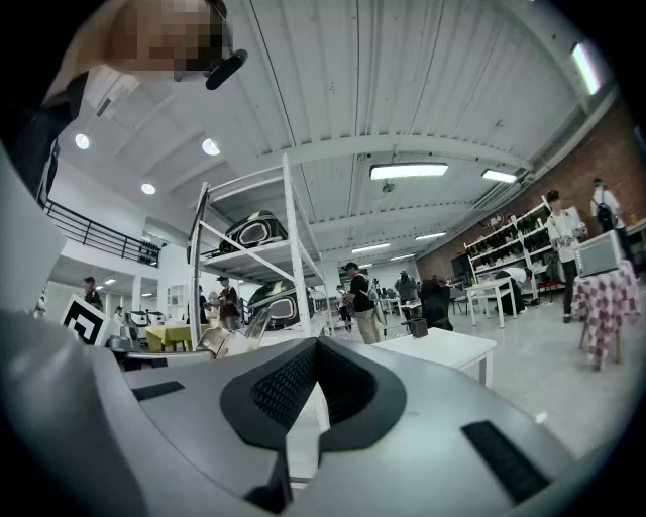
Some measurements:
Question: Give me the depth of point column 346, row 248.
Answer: 502 centimetres.

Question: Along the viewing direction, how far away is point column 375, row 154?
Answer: 172 centimetres.

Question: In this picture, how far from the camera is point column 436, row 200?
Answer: 291 centimetres.

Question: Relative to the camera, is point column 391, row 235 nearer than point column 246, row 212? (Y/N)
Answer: N.

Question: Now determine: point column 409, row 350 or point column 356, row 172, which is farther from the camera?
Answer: Point column 356, row 172.

